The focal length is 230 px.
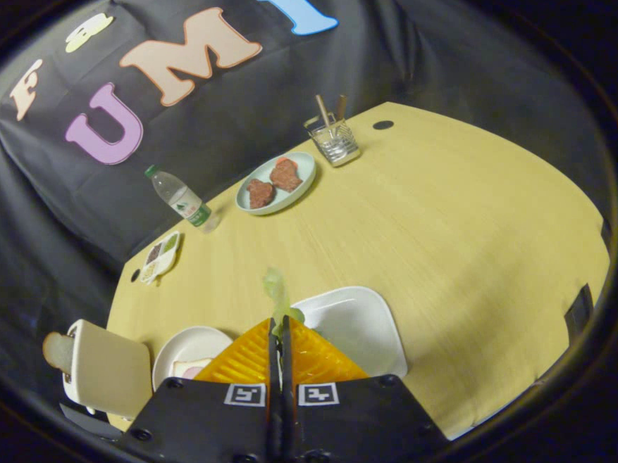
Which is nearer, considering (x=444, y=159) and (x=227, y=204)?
(x=444, y=159)

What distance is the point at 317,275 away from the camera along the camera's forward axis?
0.314 m

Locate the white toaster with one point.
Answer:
[106, 368]

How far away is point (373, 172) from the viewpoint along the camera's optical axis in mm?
424

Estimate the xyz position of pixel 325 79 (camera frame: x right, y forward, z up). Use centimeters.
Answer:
(6.9, 59.2, 56.4)

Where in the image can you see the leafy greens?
[277, 291]

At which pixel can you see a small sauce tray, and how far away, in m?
[161, 257], 0.539 m

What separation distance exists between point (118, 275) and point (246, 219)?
77.3 cm

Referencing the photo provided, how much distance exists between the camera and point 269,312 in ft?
0.983

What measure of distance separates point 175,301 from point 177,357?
159mm

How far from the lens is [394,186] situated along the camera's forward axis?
1.220 feet

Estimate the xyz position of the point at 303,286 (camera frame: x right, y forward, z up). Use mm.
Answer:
(-7, 309, -87)

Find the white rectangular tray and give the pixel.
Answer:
(363,326)

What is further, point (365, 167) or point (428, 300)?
point (365, 167)

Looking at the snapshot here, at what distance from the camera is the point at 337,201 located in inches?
16.20

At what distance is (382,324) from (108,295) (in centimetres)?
102.2

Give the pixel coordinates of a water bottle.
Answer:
[182,200]

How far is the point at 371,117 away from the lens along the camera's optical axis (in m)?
0.621

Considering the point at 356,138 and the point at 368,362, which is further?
the point at 356,138

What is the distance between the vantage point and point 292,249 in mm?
373

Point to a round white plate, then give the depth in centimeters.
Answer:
(187,347), 28.9 centimeters

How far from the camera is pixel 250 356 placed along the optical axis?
93 millimetres

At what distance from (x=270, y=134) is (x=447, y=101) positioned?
684mm
